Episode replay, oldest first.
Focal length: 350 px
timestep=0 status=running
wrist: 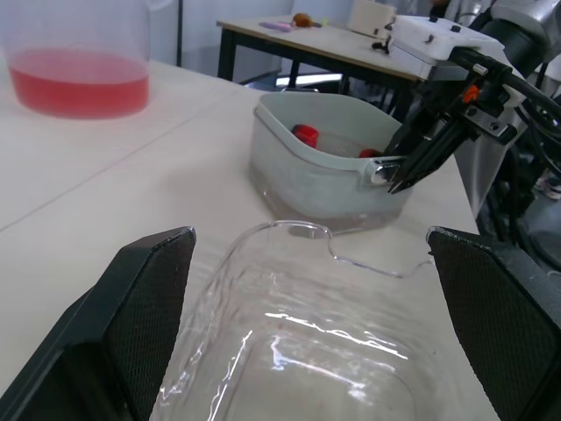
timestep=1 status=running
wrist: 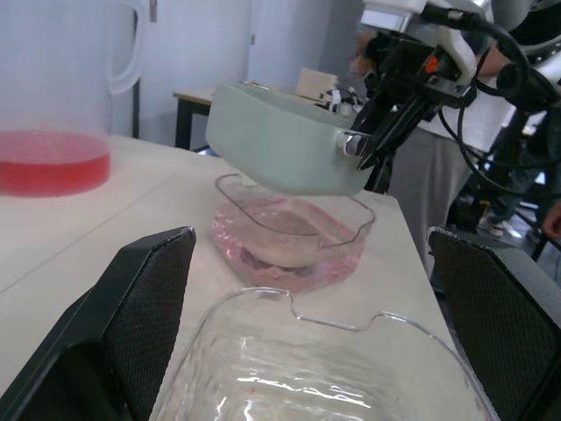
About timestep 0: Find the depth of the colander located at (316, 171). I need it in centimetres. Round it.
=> Approximately 28 centimetres.
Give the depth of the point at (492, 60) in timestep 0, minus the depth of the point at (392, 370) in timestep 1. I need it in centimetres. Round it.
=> -7 centimetres.
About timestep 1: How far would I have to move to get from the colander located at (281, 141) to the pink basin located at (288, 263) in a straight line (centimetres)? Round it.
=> Approximately 11 centimetres.
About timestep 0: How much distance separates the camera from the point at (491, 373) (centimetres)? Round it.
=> Approximately 7 centimetres.
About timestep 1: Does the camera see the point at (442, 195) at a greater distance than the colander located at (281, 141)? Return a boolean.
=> True
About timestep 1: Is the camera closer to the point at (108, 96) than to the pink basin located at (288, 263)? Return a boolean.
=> False
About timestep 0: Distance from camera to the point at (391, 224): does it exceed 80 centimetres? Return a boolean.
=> False
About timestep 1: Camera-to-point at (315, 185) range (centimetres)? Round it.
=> Approximately 30 centimetres.
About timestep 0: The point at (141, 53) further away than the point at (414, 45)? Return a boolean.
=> True
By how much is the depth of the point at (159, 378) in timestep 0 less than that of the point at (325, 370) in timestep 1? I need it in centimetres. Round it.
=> 20 centimetres.
